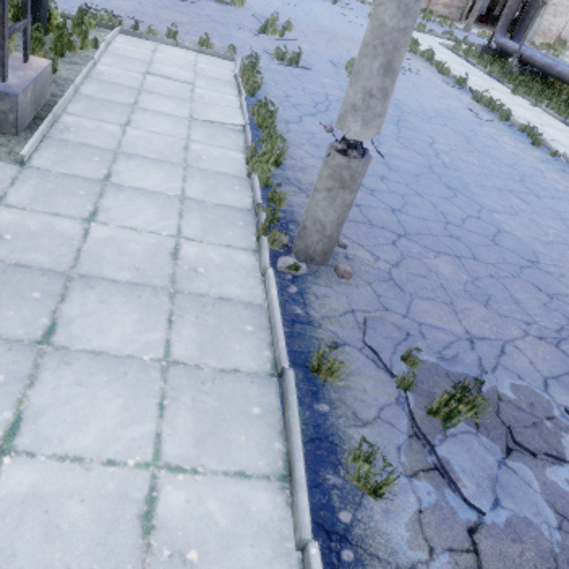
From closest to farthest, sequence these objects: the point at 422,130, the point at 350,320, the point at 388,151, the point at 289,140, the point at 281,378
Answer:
the point at 281,378, the point at 350,320, the point at 289,140, the point at 388,151, the point at 422,130

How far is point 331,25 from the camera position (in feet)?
76.7

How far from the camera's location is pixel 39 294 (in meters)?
4.58

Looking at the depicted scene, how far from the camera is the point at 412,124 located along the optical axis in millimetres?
13100

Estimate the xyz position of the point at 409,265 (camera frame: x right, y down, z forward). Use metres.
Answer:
(1.65, -0.28, 7.10)

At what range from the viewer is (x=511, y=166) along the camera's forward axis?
12461 millimetres

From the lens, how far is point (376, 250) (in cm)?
716

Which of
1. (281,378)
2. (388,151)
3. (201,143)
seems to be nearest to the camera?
(281,378)

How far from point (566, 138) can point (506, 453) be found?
49.6ft

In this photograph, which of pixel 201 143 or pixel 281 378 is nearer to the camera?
pixel 281 378

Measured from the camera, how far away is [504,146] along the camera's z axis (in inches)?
543

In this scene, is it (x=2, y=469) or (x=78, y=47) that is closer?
(x=2, y=469)

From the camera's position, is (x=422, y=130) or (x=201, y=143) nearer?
(x=201, y=143)

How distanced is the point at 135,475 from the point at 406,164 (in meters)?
8.53

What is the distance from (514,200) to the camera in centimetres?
1052

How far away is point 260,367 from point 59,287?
202 centimetres

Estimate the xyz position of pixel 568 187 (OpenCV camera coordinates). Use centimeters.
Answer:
(646, -227, 1234)

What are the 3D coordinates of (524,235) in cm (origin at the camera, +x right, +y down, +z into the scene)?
(404, -86, 913)

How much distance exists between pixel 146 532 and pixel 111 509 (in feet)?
0.89

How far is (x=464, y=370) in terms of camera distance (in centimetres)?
554

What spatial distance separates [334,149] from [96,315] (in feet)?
9.99

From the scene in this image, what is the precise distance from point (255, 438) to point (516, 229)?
7018 mm

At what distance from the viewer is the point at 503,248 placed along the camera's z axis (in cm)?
843
